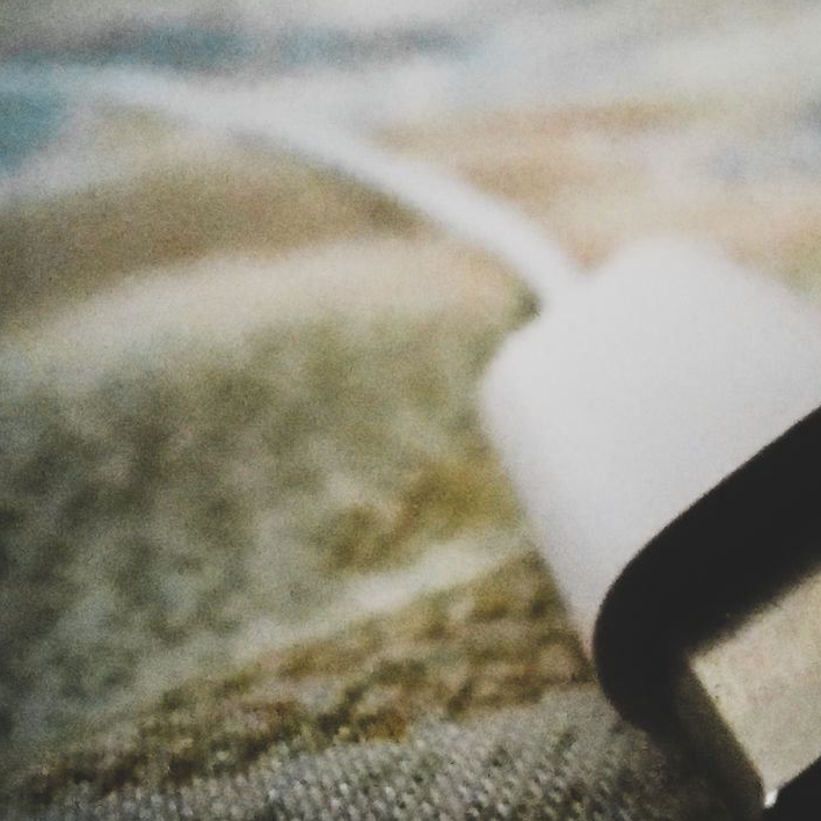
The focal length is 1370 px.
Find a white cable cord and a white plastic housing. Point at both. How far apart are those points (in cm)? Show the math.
White cable cord: pixel (369, 173), depth ≈ 7.5 cm
White plastic housing: pixel (677, 401), depth ≈ 4.3 cm
Difference in the image plane ≈ 1.7 cm
Depth difference = 7.5 - 4.3 = 3.2 cm
Total distance = sqrt(difference in the image plane^2 + depth difference^2) = sqrt(1.7^2 + 3.2^2) = 3.6 cm
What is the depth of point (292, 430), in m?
0.059
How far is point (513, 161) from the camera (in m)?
0.080
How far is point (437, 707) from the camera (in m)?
0.045
